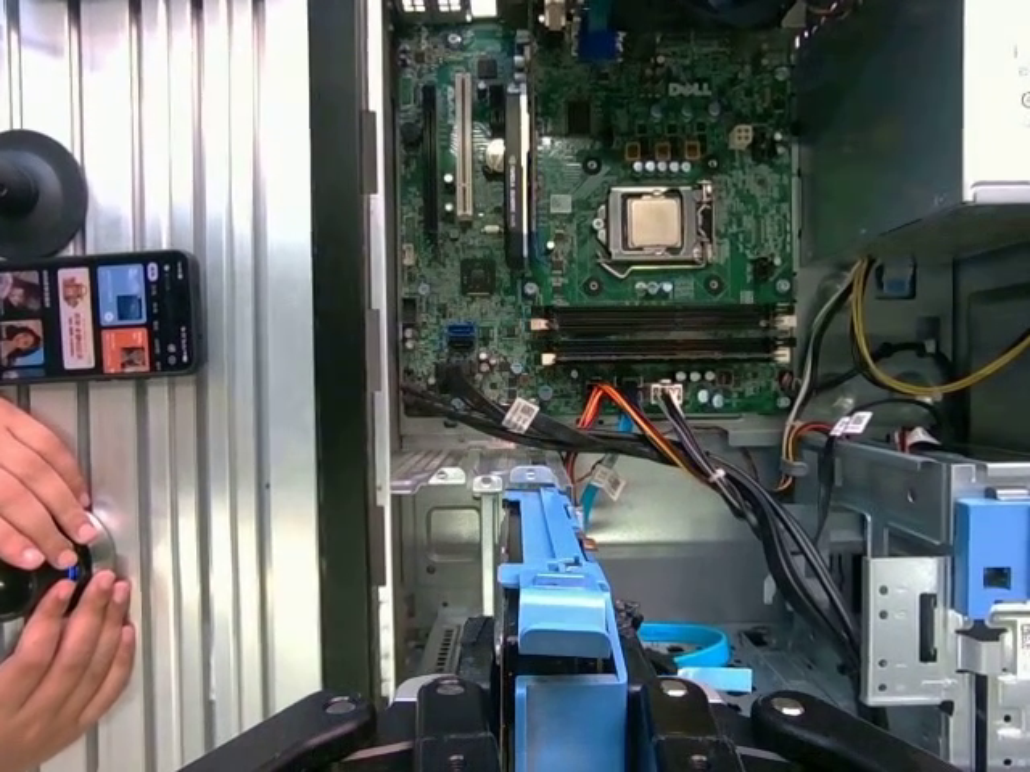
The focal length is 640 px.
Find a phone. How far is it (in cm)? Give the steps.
Pixel: (97, 314)
Edges: (95, 256), (102, 375)
Size in the image = √((102 − 95)² + (375 − 256)²) = 119 px
True size ≈ 7.5 cm
Distance = focal length × true size / size in the image = 640 × 7.5 / 119 = 40.3 cm
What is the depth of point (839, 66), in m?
0.349
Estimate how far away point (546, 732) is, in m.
0.114
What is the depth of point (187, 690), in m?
0.422
